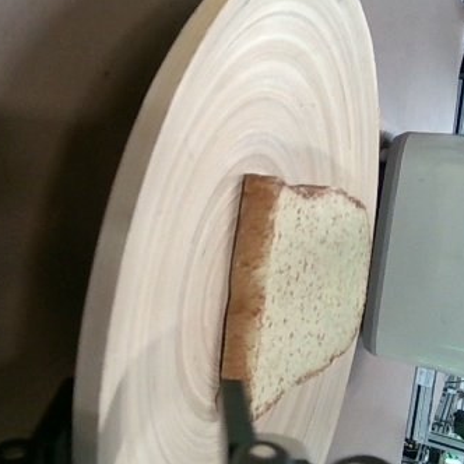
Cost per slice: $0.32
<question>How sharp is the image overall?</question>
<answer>Slightly soft and grainy</answer>
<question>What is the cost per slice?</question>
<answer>The cost per slice is $0.32.</answer>
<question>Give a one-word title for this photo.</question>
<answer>Bread</answer>
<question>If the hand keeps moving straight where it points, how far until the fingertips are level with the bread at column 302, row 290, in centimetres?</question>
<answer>12.2 centimeters</answer>
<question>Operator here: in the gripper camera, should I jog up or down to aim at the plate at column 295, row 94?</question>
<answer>up</answer>
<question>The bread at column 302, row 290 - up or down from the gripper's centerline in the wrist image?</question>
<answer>up</answer>
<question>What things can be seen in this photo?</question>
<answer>A slice of bread on a round pale wooden plate, a light grey rounded object beside it, and dark gripper parts at the bottom edge.</answer>
